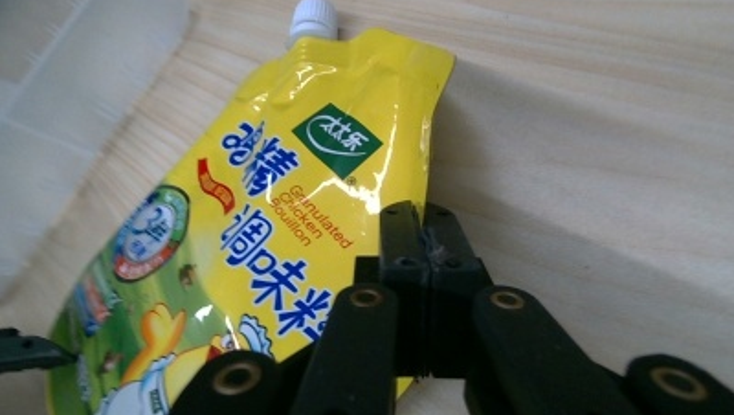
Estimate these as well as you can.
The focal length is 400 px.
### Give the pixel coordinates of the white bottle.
I don't see any white bottle in this image.

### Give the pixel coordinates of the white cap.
(312, 17)

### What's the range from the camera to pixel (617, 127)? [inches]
Pixel (617, 127) sits about 4.6 inches away.

